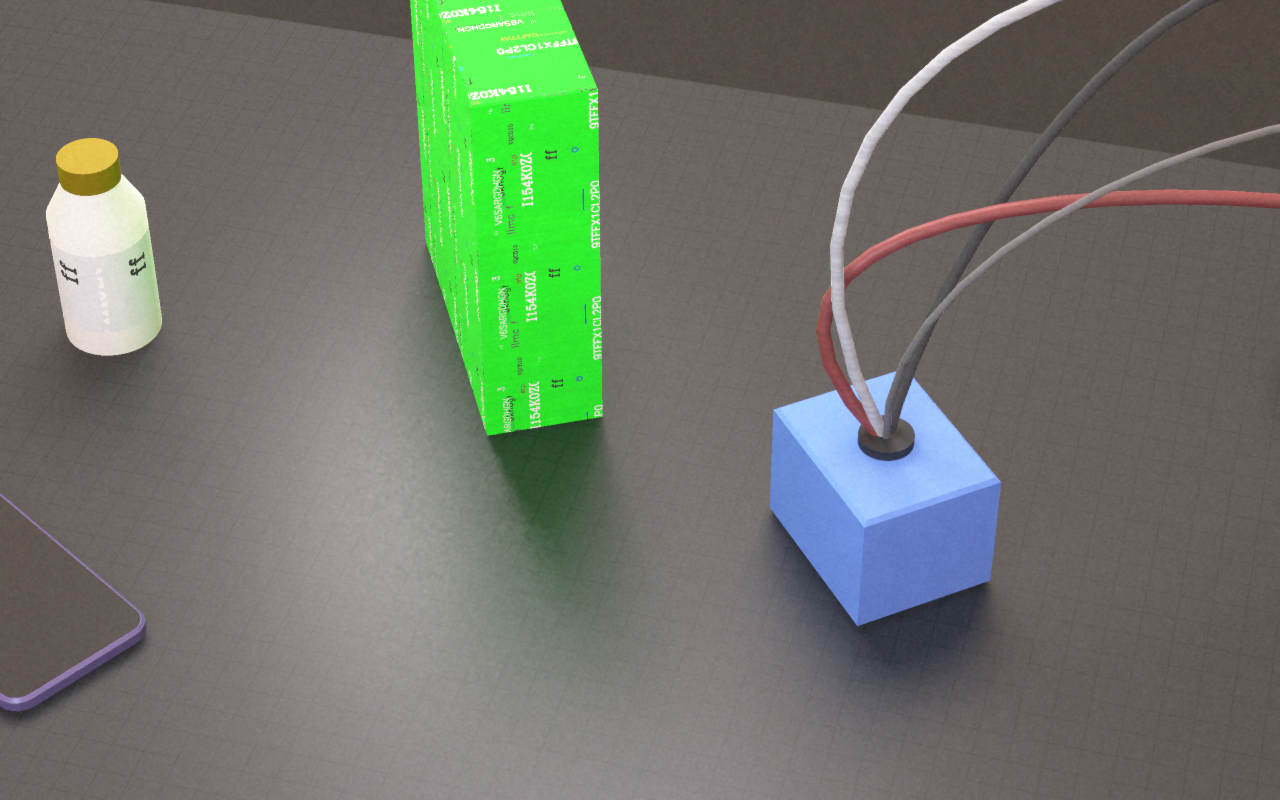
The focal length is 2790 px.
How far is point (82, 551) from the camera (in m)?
1.294
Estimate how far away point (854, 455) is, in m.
1.247
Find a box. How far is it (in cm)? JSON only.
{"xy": [513, 203], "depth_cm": 126.8}
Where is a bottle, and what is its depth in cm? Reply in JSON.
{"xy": [102, 252], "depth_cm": 136.0}
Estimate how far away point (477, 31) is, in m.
1.273
